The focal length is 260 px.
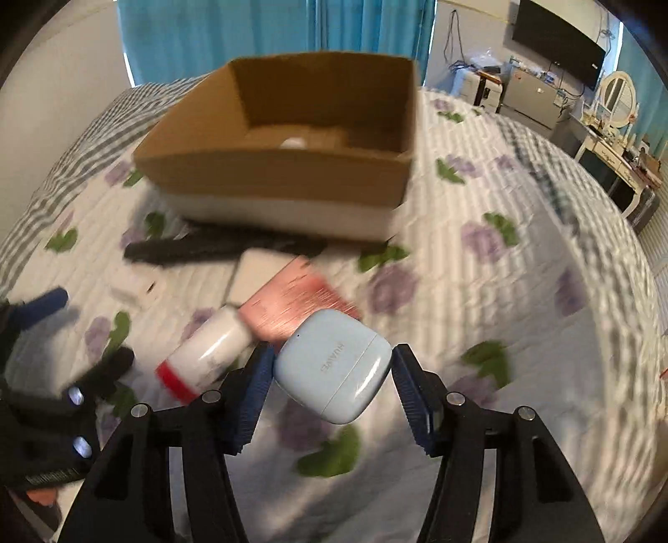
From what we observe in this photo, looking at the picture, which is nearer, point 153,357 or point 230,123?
point 153,357

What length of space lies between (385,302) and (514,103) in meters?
1.72

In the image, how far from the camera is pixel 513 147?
0.29m

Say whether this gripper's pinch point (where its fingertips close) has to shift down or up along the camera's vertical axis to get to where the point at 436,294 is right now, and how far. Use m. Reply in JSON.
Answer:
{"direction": "up", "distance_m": 0.026}

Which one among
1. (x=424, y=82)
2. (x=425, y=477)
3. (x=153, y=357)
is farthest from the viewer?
(x=424, y=82)

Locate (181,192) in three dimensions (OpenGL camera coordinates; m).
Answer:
(-0.124, 0.071, -0.174)

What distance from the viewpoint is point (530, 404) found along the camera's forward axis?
0.09 metres

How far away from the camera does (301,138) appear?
0.28m

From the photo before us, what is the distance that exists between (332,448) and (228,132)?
34.2 cm

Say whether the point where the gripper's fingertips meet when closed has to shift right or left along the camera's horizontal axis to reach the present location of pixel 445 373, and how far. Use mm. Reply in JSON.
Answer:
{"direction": "right", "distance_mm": 77}

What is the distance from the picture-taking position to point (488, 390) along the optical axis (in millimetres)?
127

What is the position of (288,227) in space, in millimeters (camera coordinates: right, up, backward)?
(-36, 42, -199)

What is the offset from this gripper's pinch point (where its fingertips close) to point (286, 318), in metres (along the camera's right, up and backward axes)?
(-0.034, 0.010, -0.046)

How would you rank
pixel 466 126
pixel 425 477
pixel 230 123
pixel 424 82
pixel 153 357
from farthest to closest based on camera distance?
pixel 424 82 > pixel 466 126 > pixel 230 123 > pixel 153 357 > pixel 425 477

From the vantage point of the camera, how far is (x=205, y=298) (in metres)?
0.20

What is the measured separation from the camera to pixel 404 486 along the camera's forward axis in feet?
0.35

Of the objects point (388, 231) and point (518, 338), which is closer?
point (518, 338)

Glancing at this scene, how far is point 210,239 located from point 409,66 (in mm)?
262

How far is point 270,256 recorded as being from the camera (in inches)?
7.97

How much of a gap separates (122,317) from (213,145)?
210mm

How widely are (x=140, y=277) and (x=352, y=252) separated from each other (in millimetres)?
201

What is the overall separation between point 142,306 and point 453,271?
0.890 feet

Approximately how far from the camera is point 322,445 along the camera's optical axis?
0.466 ft

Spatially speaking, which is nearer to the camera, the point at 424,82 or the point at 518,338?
the point at 518,338

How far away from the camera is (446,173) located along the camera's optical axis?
0.25 m

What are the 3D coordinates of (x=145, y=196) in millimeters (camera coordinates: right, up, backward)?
(-229, 102, -240)

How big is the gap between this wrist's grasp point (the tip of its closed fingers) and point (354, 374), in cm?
2.8
